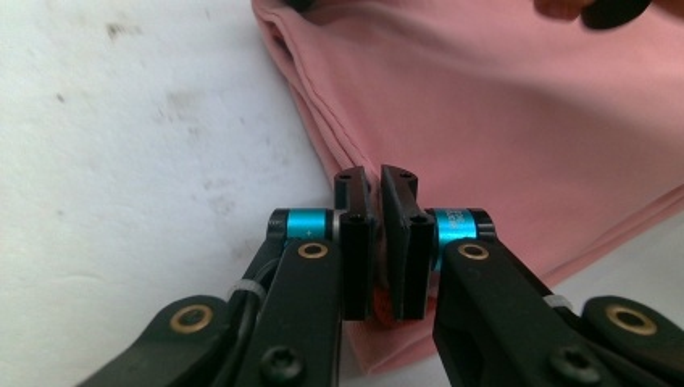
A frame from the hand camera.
Which one is deeper in the image, the spot at pixel 449,199 or the spot at pixel 255,73? -> The spot at pixel 255,73
Can you tell how far the spot at pixel 126,371 is from the camera? Measure in centimetres. -> 4.8 centimeters
How much distance separates the camera from the spot at pixel 517,57? Measure in centimetres. -> 18.4 centimeters
Can you tell me whether the spot at pixel 104,315 or the spot at pixel 265,86 is closer to the camera? -> The spot at pixel 104,315
